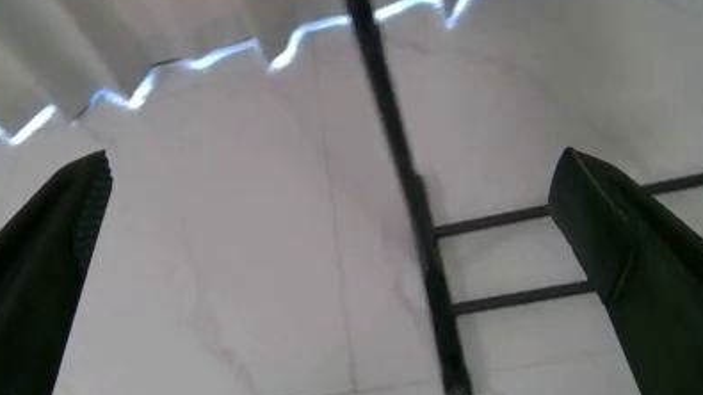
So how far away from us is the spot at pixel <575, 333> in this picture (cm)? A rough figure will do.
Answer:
The distance between the lens and the spot at pixel <575, 333> is 86 cm.
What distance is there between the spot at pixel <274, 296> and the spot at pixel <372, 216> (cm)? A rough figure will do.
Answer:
As the crow flies, the spot at pixel <274, 296> to the spot at pixel <372, 216> is 22 cm.
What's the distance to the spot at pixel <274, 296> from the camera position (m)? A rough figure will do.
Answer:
The range from the camera to the spot at pixel <274, 296> is 0.97 m.
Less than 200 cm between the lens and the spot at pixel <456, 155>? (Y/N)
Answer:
Y
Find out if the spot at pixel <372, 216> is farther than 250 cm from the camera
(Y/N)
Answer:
N
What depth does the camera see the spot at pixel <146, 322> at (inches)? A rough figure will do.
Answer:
The depth of the spot at pixel <146, 322> is 39 in.
